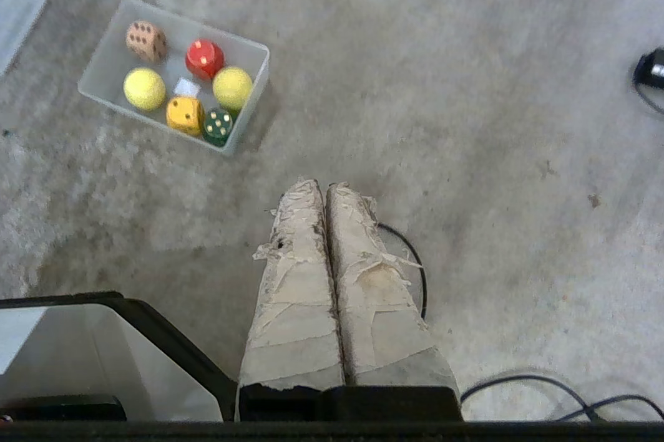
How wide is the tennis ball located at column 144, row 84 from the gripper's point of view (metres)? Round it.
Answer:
0.07 m.
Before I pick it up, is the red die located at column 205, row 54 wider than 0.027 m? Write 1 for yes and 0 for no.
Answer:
1
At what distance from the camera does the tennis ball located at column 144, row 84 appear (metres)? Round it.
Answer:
0.64 m.
